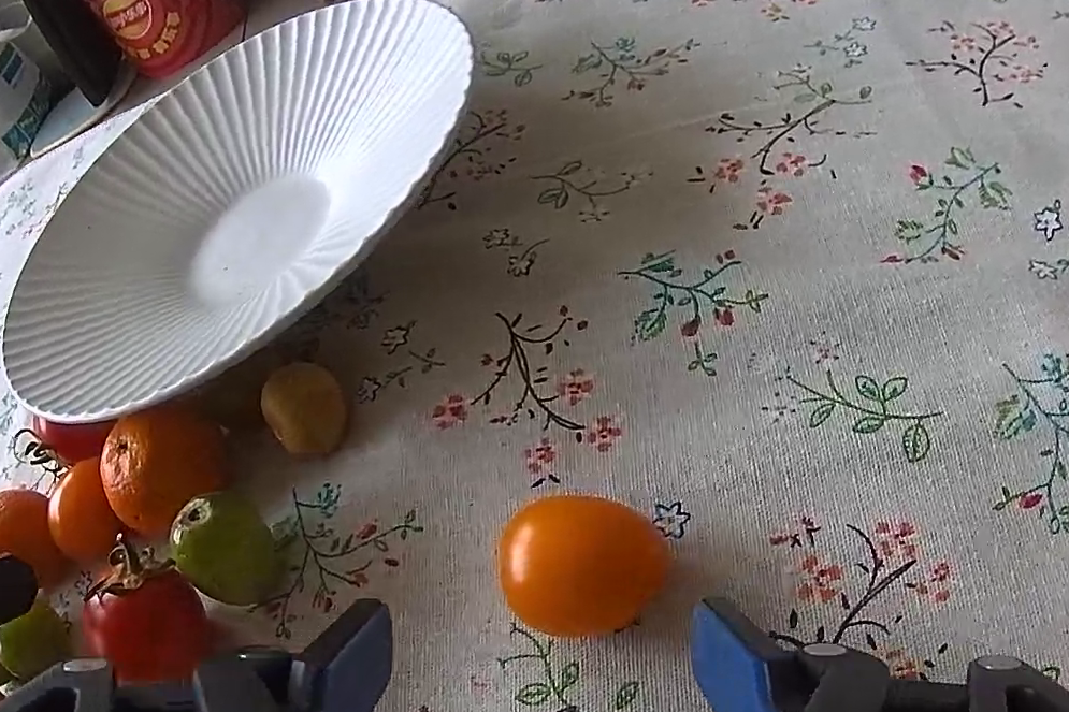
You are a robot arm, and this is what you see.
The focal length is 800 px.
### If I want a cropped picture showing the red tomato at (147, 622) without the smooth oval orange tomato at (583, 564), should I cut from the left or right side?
Right.

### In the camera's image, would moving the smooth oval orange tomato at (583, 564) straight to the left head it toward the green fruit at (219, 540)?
Yes.

